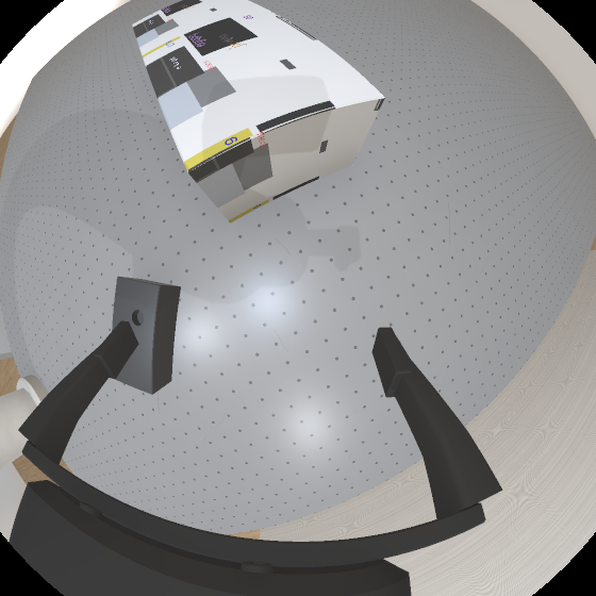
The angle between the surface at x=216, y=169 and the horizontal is 90 deg.
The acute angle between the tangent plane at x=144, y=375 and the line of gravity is 90 deg.
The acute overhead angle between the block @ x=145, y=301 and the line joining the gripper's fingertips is 80 deg.
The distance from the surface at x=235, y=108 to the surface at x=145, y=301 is 4.4 in.
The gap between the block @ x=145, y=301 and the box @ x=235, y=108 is 2.1 in.
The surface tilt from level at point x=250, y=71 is 0 deg.
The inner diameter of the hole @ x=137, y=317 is 0.4 in.
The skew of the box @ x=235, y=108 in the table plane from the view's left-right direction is 61 deg.
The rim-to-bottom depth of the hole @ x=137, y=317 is 0.2 in.
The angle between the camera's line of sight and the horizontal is 88 deg.
